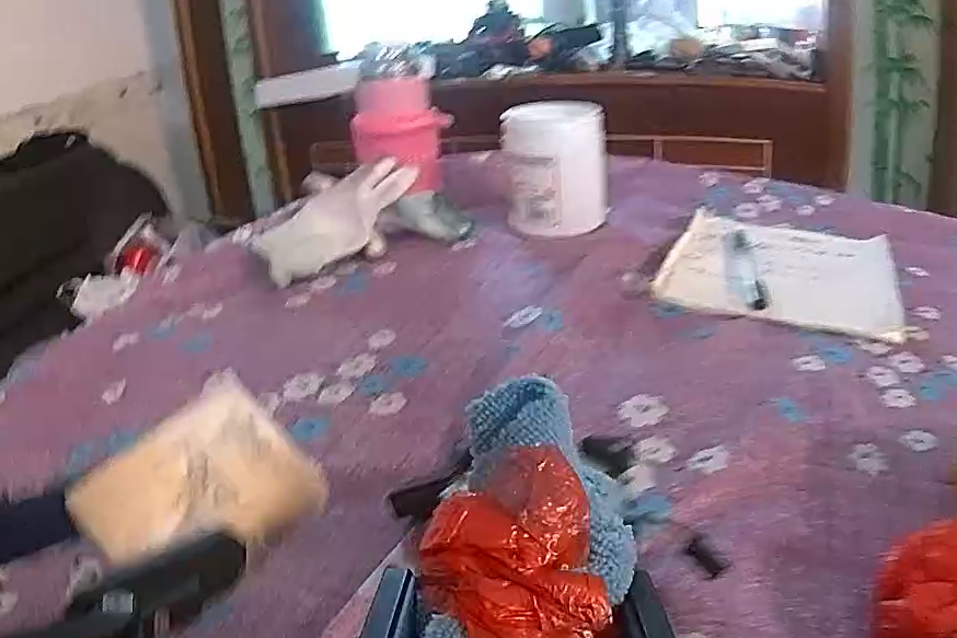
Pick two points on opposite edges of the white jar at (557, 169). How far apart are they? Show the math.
Physical size ≈ 8.8 cm
Edges: (505, 173), (607, 166)
Size in pixels = √((607 − 505)² + (173 − 166)²) = 102 px
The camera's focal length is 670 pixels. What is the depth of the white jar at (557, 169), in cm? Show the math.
Distance = focal length × physical size ÷ size in pixels = 670 × 8.8 ÷ 102 = 57.8 cm
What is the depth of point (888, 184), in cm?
115.7
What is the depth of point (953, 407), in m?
0.310
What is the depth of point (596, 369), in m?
0.365
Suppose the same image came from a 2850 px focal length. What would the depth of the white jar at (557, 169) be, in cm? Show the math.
Distance = focal length × physical size ÷ size in pixels = 2850 × 8.8 ÷ 102 = 245.9 cm
